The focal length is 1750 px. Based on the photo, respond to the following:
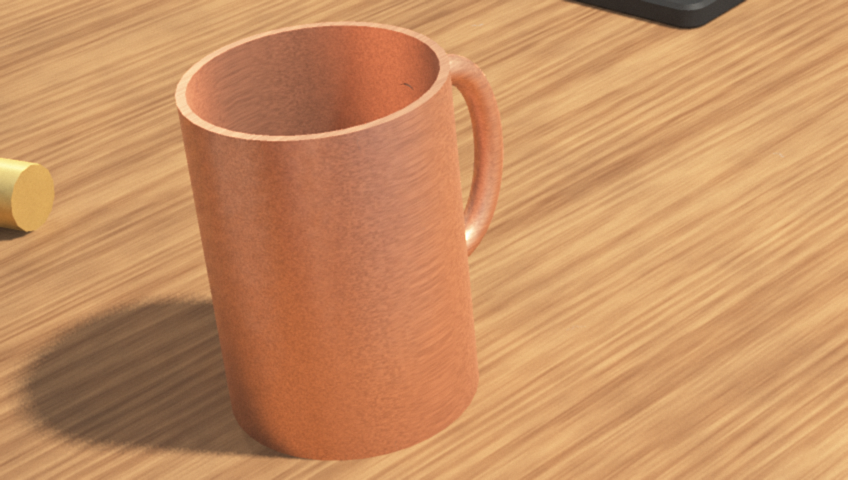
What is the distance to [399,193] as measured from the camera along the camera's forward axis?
50.6 centimetres

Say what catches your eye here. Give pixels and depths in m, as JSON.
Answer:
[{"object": "mug", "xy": [341, 231], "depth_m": 0.504}]

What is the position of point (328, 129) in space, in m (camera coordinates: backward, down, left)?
(-0.576, -0.036, 0.031)

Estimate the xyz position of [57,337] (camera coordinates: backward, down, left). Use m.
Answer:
(-0.623, 0.035, 0.130)

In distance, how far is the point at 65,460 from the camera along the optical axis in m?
0.558

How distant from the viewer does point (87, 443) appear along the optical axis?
565 millimetres

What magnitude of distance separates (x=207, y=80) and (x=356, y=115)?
0.178 ft

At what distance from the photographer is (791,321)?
588 mm

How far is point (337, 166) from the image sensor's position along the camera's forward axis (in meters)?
0.494

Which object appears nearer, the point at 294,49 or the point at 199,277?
the point at 294,49

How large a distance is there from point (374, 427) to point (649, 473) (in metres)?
0.085

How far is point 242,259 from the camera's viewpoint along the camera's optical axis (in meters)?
0.517

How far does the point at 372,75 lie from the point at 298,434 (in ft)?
0.383

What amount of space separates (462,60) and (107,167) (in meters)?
0.223

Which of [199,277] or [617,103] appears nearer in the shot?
[199,277]

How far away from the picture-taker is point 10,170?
68.2cm

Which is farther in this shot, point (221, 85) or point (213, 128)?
point (221, 85)

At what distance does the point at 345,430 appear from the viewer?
53.9 cm
